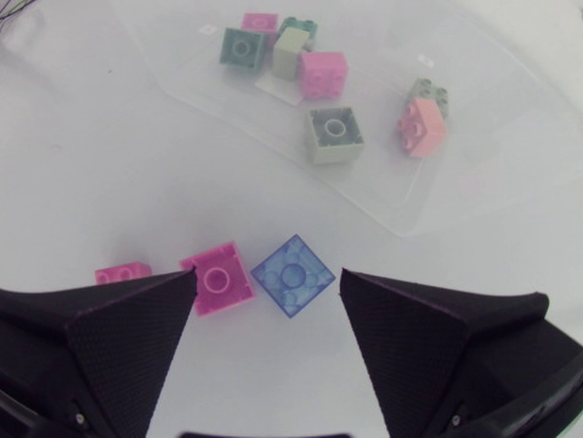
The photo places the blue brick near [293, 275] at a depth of 13.9 centimetres.
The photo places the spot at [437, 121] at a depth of 16.3 centimetres.
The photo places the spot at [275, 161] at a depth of 18.0 centimetres.
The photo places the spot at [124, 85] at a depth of 19.5 centimetres.
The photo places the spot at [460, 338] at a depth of 4.5 centimetres.
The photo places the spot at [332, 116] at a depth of 16.8 centimetres.
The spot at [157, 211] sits 16.3 centimetres from the camera.
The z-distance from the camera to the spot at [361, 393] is 13.9 centimetres.
